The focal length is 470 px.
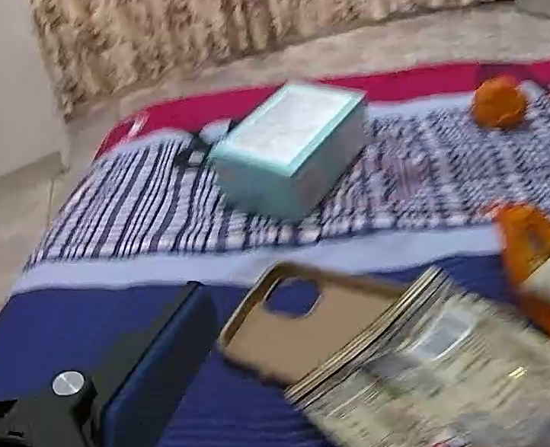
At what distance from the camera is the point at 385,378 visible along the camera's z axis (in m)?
0.196

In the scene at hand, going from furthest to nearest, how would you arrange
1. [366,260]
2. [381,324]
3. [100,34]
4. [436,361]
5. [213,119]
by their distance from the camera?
[100,34] → [213,119] → [366,260] → [381,324] → [436,361]

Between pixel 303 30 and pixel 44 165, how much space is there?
4.891 ft

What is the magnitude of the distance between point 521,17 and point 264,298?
273.6 cm

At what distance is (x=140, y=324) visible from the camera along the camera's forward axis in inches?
10.66

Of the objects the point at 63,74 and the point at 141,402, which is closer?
the point at 141,402

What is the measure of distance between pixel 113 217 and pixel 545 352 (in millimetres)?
309

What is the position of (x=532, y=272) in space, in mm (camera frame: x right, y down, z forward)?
(132, 29, 220)

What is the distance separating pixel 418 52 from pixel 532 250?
79.94 inches

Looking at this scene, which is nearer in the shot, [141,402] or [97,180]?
[141,402]

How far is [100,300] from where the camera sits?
29.2 cm

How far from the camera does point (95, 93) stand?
2.156m

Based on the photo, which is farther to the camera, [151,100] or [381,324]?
[151,100]

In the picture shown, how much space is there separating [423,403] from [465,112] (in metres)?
0.277

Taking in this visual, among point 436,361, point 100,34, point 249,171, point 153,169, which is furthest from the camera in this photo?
point 100,34

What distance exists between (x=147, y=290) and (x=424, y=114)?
0.267 m

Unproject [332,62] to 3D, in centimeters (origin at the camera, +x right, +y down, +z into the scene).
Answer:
(25.0, -74.3, 208.0)

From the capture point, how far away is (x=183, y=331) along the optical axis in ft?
0.326

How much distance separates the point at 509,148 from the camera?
12.83 inches

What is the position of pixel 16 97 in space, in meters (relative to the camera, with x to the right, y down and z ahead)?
(-1.056, -0.429, 1.618)

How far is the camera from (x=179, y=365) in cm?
9.7

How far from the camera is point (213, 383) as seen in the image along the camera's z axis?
0.234 meters

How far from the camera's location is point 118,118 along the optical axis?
78.52 inches
